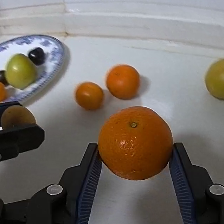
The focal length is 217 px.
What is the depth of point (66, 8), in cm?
38.3
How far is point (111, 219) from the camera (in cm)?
15.6
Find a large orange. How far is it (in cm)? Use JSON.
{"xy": [135, 143], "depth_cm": 10.1}
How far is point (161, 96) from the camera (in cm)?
26.1
